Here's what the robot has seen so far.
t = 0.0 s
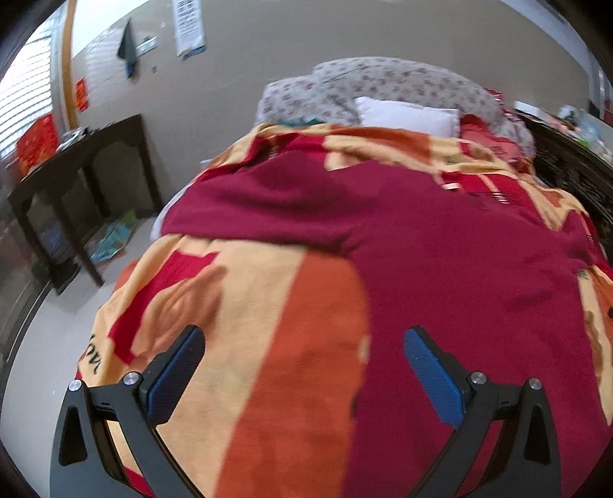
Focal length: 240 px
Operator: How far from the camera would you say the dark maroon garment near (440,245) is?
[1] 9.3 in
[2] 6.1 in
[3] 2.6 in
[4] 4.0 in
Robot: [1] 9.3 in
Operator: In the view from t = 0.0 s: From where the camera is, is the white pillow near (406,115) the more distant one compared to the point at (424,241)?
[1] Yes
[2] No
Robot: [1] Yes
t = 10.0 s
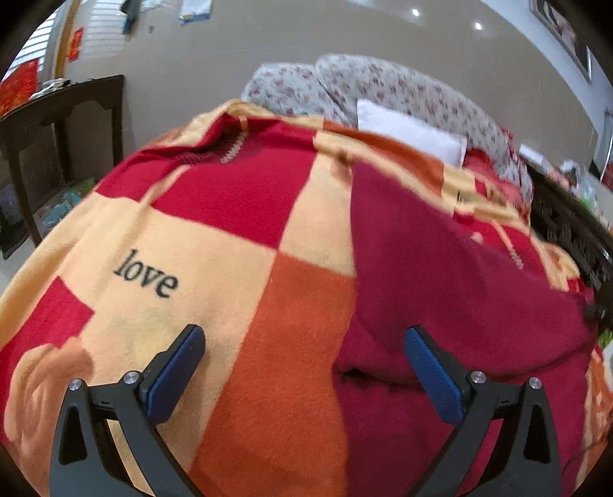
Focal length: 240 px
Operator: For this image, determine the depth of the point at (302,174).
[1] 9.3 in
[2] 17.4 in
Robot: [1] 9.3 in
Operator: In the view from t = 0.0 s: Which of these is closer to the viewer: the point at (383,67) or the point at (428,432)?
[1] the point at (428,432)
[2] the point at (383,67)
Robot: [1] the point at (428,432)
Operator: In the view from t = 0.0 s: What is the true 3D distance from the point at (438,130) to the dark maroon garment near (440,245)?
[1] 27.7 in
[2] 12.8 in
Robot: [1] 27.7 in
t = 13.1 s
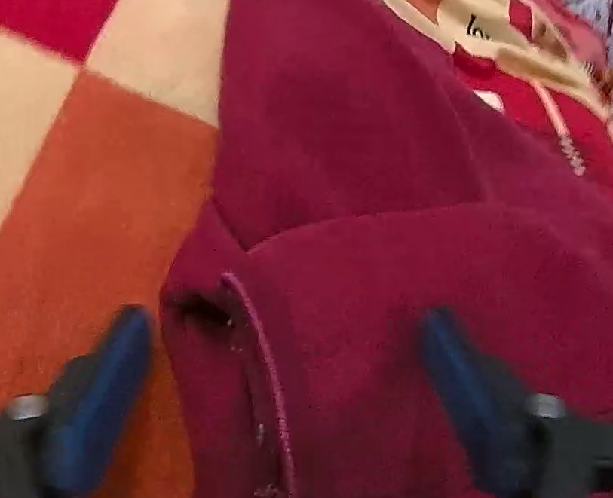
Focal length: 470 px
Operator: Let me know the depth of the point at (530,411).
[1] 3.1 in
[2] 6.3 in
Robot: [1] 3.1 in
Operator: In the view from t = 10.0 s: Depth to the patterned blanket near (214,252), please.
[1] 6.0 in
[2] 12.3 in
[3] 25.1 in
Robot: [1] 6.0 in
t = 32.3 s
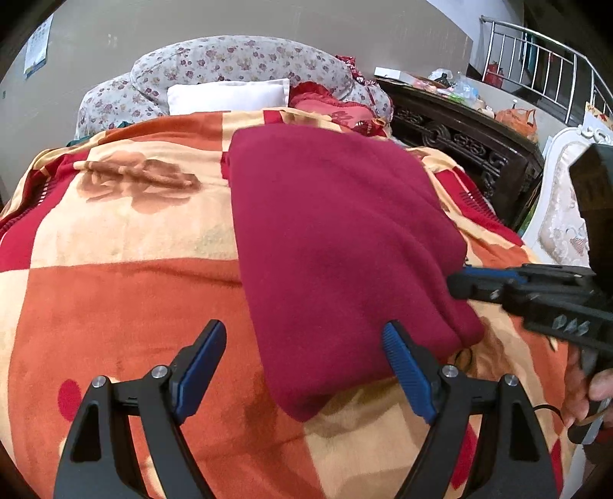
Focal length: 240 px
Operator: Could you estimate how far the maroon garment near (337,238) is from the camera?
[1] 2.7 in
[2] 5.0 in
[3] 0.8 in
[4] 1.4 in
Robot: [2] 5.0 in
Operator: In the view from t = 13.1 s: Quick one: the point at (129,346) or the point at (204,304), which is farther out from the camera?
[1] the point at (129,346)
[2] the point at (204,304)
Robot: [2] the point at (204,304)
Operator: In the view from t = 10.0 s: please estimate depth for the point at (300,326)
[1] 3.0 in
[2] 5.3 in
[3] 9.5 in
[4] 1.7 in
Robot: [2] 5.3 in
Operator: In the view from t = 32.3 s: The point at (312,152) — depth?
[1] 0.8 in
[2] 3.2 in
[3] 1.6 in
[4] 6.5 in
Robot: [4] 6.5 in
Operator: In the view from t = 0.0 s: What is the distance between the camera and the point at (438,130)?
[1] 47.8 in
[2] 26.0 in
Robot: [2] 26.0 in
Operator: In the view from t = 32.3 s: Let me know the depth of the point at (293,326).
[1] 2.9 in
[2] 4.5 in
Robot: [2] 4.5 in
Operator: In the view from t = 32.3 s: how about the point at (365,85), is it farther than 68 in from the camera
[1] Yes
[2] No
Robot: [2] No
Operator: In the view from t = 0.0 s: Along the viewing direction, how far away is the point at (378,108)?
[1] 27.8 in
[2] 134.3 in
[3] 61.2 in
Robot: [1] 27.8 in
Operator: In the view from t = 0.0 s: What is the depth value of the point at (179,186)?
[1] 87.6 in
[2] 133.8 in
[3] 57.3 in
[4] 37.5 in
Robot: [3] 57.3 in
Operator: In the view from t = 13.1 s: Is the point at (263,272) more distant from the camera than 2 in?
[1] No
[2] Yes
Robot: [2] Yes
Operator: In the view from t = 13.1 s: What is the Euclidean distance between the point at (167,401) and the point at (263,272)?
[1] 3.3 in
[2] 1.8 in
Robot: [2] 1.8 in
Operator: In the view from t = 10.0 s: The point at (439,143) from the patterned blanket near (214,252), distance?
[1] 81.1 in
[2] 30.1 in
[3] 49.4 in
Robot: [2] 30.1 in
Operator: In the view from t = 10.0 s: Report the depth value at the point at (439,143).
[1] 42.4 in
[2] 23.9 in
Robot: [2] 23.9 in
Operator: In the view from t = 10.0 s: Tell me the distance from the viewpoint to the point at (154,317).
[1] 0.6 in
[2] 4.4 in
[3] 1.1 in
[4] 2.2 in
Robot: [2] 4.4 in
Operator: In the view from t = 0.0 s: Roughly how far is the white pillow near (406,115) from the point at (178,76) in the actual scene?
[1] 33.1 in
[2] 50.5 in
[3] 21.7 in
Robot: [2] 50.5 in
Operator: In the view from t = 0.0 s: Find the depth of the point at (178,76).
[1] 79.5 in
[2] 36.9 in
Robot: [2] 36.9 in
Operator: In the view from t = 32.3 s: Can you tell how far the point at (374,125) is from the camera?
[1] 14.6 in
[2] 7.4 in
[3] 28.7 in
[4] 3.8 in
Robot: [3] 28.7 in
